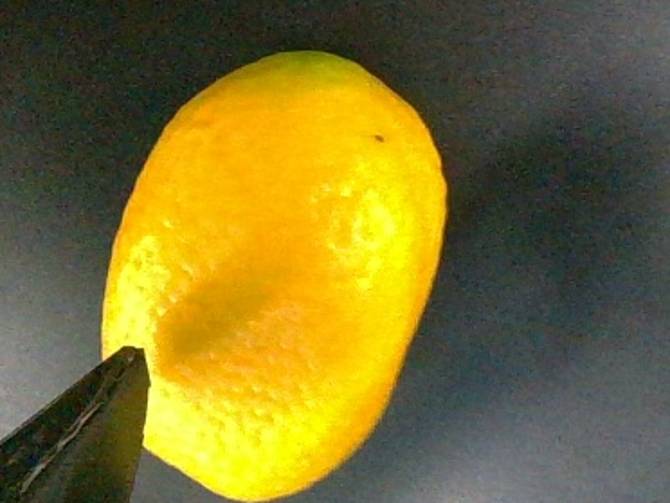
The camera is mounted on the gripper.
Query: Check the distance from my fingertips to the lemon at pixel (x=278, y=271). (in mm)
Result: 28
